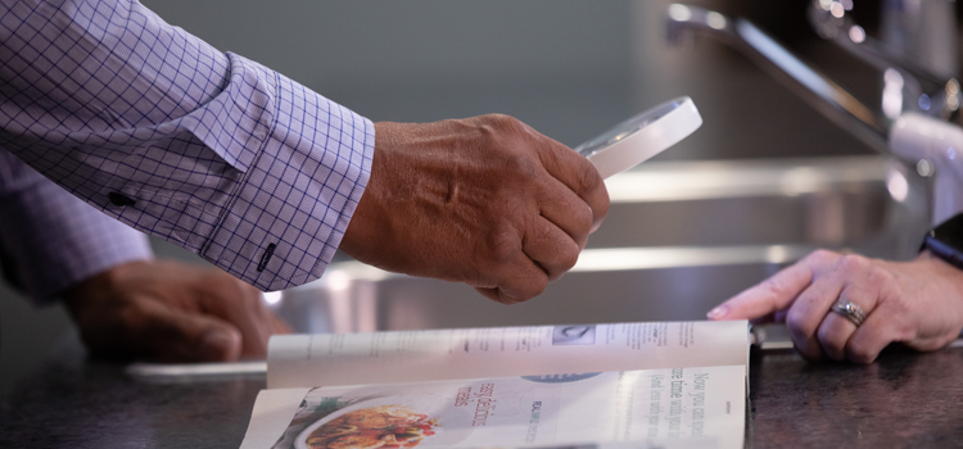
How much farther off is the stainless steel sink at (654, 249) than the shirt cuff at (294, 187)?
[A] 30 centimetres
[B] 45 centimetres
B
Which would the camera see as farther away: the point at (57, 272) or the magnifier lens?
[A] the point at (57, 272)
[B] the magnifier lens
A
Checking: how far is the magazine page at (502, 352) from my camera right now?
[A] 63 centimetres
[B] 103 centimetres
A
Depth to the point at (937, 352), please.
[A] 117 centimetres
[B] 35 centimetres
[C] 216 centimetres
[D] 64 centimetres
D
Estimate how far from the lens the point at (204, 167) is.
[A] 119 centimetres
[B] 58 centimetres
B
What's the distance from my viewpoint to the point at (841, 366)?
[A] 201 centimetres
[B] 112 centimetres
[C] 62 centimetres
C
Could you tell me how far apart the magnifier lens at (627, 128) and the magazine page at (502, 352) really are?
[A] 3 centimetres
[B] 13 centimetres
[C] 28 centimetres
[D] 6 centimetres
B
